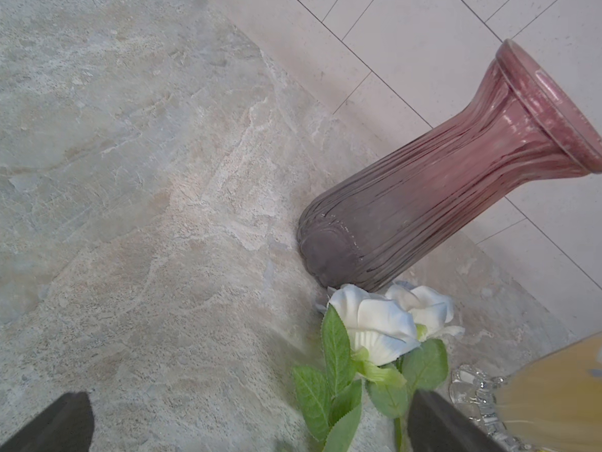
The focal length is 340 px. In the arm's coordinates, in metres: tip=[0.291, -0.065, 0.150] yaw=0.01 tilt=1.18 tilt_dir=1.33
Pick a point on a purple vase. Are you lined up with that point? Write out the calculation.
Purple vase: pixel (519, 136)
Going straight down, the gripper lands at: (121, 440)
Offset right in the image ≈ 0.151 m
Offset up in the image ≈ 0.133 m
Image right, in the arm's axes = (cos(yaw), sin(yaw)) = (cos(0.01), sin(0.01)) = (1.000, 0.010)
Image up, in the arm's axes = (-sin(yaw), cos(yaw)) = (-0.010, 1.000)
Move = offset right · image right + offset up · image up = 0.151 · (1.000, 0.010) + 0.133 · (-0.010, 1.000) = (0.150, 0.135) m
New position = tip + move = (0.291, -0.065) + (0.150, 0.135) = (0.441, 0.070) m
Length of the move = √(0.150² + 0.135²) = 0.202 m
Lined up (within 0.02 m)? 0.202 ≥ 0.02, so no
